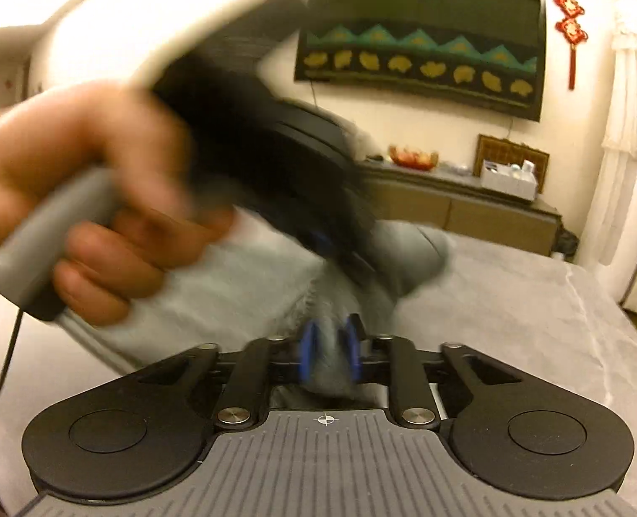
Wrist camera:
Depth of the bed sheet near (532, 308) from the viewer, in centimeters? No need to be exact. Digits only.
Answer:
37
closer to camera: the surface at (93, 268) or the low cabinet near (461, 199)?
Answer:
surface at (93, 268)
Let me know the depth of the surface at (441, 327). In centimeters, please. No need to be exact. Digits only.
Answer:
32
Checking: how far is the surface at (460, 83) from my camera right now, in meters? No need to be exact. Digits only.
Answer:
1.26
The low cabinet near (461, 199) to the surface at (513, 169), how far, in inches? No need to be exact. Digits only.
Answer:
16
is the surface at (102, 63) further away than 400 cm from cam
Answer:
No.
